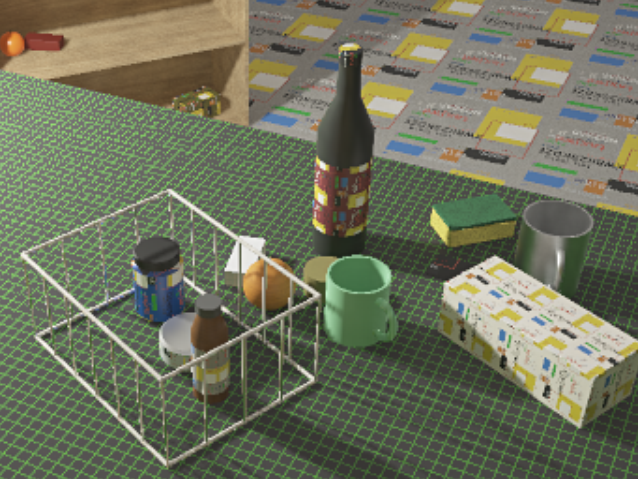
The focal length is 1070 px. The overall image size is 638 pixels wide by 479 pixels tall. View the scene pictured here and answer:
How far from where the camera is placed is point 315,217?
1510mm

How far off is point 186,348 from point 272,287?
15.1 cm

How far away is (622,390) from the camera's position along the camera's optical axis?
50.94 inches

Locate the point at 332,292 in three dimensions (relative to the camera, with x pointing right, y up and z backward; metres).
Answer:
(0.016, -0.067, -1.340)

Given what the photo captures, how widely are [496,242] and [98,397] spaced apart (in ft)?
2.067

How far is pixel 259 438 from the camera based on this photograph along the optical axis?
122.8cm

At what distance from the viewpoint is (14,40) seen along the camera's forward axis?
2.828m

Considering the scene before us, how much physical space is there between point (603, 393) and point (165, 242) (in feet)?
1.842

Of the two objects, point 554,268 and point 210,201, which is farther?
point 210,201

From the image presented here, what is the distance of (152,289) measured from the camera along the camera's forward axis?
1.353 m

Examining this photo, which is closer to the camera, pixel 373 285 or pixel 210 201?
pixel 373 285

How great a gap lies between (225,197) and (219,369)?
1.496 feet

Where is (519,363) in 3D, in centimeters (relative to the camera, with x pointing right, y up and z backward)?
(23.8, -15.0, -130.6)

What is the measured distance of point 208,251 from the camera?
5.010 ft

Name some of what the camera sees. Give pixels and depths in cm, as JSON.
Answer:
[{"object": "bottle", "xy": [206, 339], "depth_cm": 121.5}, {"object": "mug", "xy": [554, 251], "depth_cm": 141.3}, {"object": "sponge", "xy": [472, 219], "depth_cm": 155.3}]

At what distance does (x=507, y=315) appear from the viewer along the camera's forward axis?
1.308m

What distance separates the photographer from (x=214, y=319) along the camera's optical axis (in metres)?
1.210
